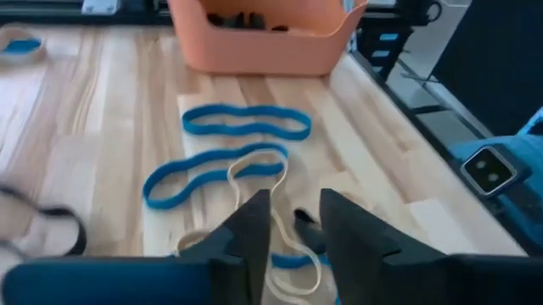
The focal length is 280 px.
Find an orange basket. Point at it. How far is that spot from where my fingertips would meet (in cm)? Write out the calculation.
Where the fingertips would meet: at (298, 202), depth ≈ 11.0 cm
Orange basket: at (300, 51), depth ≈ 39.3 cm
Ahead = object depth - fingertip depth = 39.3 - 11.0 = 28.3 cm
Right of the fingertips ≈ 2.9 cm
Down from the fingertips ≈ -16.8 cm
Straight-line distance = √(ahead² + right² + down²) = √(28.3² + 2.9² + (-16.8)²) = 33.0 cm
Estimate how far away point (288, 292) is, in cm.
21.9
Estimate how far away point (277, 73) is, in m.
0.422
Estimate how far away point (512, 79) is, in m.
1.559
